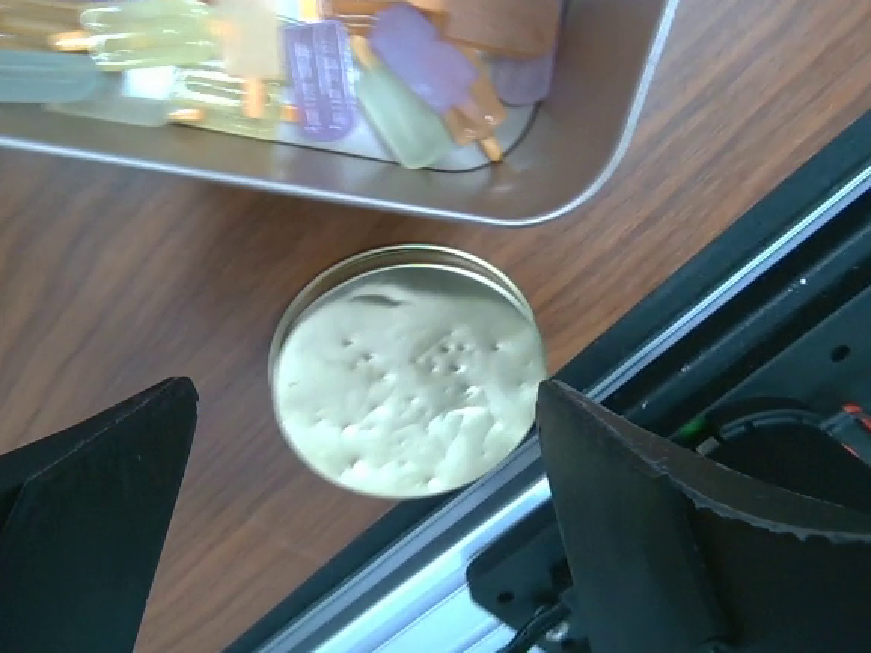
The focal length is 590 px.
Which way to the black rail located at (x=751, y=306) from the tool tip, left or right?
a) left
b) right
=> b) right
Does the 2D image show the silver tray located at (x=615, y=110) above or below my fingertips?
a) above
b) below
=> a) above
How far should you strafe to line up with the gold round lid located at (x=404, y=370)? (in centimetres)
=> Right: 1.0 centimetres
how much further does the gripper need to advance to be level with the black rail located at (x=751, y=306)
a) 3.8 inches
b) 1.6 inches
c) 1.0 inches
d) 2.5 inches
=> b) 1.6 inches
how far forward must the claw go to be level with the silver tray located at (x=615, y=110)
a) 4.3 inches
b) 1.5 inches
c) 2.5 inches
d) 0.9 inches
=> d) 0.9 inches
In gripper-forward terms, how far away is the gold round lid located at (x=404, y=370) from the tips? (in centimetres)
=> 1.7 centimetres
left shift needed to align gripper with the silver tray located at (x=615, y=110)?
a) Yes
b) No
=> b) No
